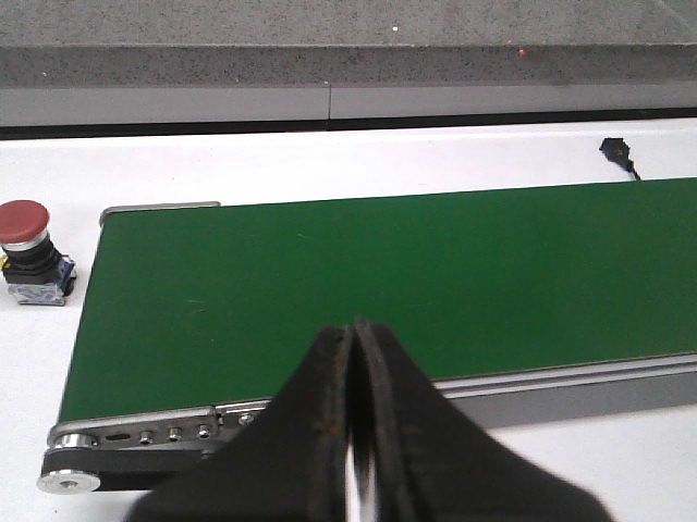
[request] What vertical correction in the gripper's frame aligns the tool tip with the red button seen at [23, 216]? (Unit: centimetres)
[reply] down by 3.9 cm
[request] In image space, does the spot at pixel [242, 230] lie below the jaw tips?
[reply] no
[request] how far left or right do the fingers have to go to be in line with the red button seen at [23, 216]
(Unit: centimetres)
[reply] left by 20.9 cm
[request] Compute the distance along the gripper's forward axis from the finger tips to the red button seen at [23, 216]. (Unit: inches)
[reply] 9.6 in
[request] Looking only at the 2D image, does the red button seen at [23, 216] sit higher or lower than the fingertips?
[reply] higher
